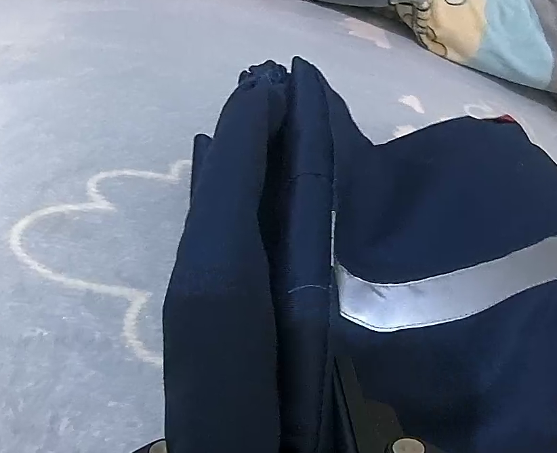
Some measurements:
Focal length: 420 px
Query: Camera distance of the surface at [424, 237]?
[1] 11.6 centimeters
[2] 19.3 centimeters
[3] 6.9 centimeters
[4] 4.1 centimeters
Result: 2
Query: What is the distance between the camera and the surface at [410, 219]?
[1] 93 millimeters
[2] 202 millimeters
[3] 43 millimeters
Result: 2
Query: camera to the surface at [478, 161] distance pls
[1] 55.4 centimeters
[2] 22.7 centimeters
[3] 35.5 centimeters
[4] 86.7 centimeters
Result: 2
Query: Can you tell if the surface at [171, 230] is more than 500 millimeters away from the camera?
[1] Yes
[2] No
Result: 2
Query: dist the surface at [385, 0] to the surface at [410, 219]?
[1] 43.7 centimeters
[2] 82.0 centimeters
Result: 1
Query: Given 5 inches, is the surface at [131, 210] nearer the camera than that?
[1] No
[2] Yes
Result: 1
